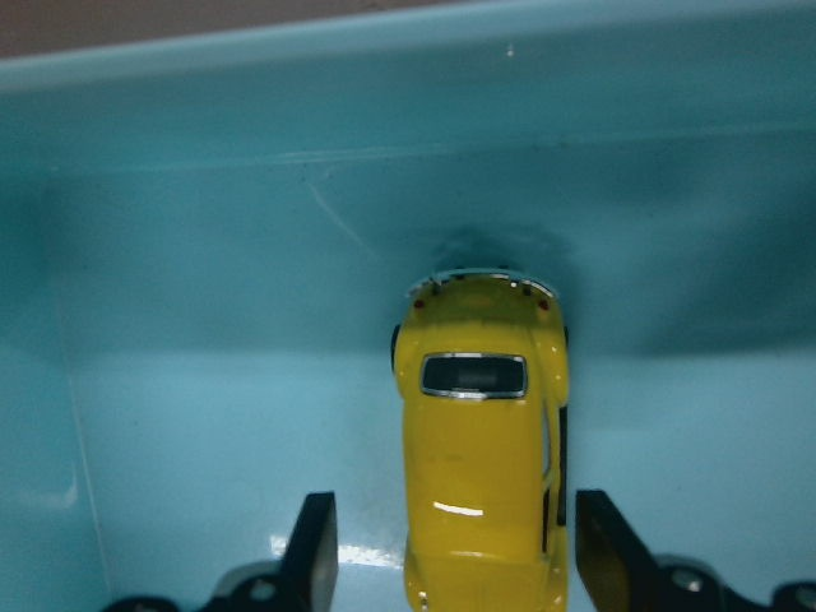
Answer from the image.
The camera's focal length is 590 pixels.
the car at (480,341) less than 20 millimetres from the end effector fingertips No.
